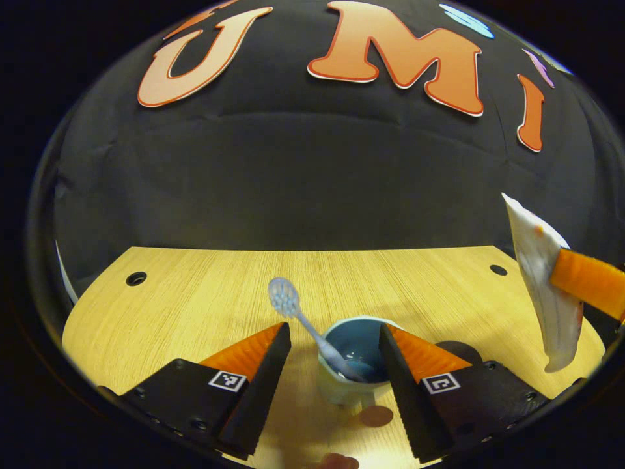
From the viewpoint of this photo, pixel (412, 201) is 42.3 cm away.
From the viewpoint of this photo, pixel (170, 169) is 34.6 cm away.
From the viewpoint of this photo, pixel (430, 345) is 9.7 cm away.
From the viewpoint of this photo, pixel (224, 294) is 33.5 cm away.
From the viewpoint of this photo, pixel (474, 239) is 50.2 cm away.
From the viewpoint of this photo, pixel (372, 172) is 38.6 cm away.
